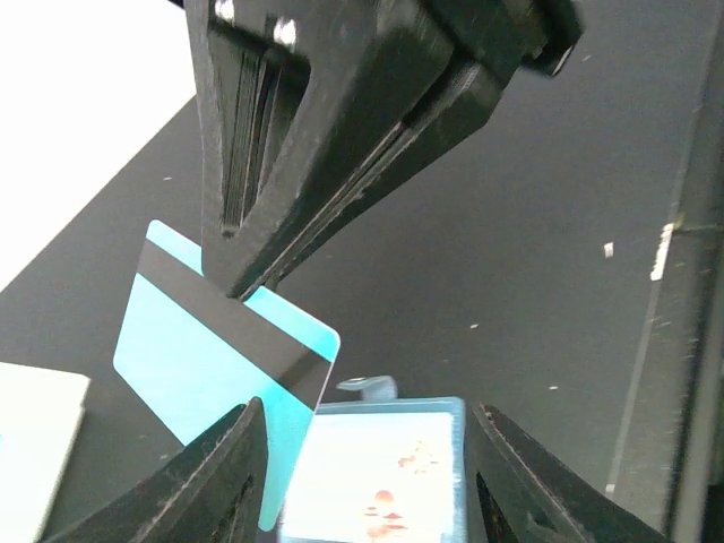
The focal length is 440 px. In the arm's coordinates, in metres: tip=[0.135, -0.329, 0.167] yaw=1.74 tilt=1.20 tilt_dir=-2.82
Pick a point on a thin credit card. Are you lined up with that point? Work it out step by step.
Thin credit card: at (199, 351)
Where the gripper would land if it went straight down: below the picture
Gap right in the picture ≈ -0.048 m
Gap up in the picture ≈ 0.026 m
Picture right, in the arm's axes = (cos(yaw), sin(yaw)) = (cos(1.74), sin(1.74)) = (-0.168, 0.986)
Picture up, in the arm's axes = (-sin(yaw), cos(yaw)) = (-0.986, -0.168)
Move = gap right × picture right + gap up × picture up = -0.048 × (-0.168, 0.986) + 0.026 × (-0.986, -0.168) = (-0.018, -0.052) m
Goal = tip + move = (0.135, -0.329) + (-0.018, -0.052) = (0.117, -0.381) m
Length of the move = √((-0.018)² + (-0.052)²) = 0.055 m
Lined up (within 0.02 m)? 0.055 ≥ 0.02, so no
